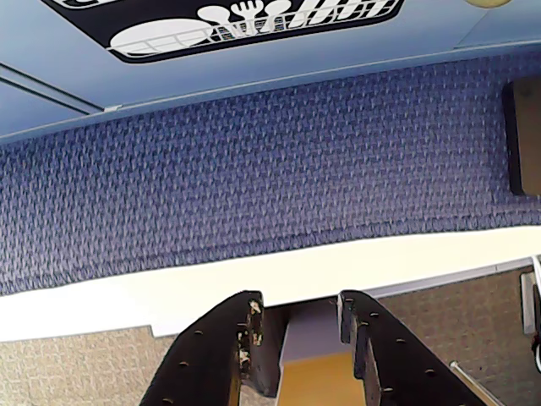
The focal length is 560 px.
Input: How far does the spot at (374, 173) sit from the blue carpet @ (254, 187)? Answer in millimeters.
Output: 69 millimeters.
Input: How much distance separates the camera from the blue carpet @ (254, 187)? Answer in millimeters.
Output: 317 millimeters.
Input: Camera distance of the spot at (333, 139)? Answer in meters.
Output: 0.313 meters.
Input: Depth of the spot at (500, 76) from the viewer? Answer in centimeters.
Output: 30.7 centimeters.
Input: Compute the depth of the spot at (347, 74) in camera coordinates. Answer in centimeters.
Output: 30.8 centimeters.
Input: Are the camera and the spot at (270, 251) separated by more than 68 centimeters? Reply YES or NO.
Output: NO.
